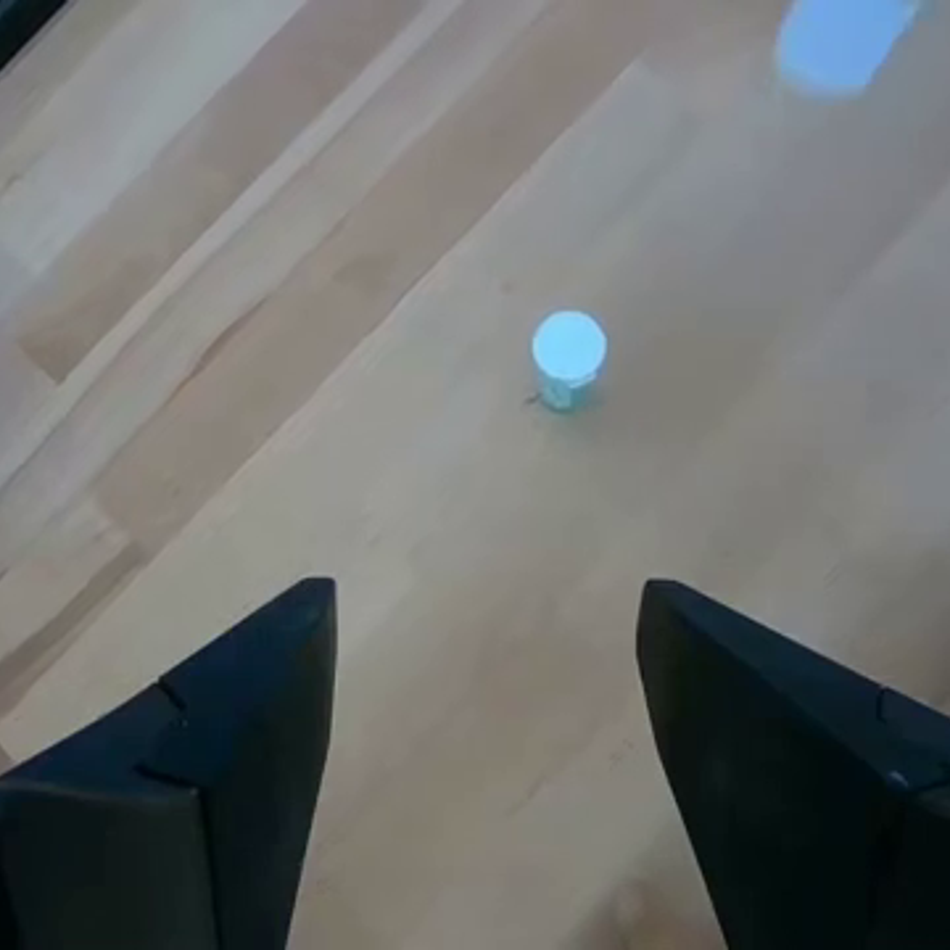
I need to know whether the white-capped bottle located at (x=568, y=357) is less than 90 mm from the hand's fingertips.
no
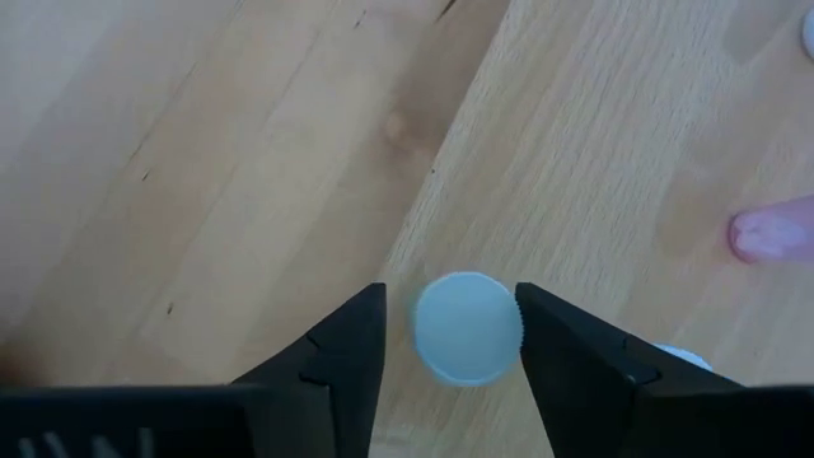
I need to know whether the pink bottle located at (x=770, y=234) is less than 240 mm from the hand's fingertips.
yes
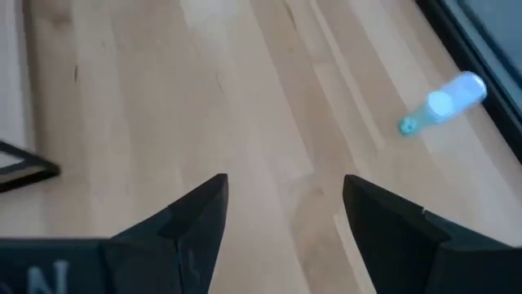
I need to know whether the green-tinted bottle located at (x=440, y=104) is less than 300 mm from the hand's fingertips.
yes
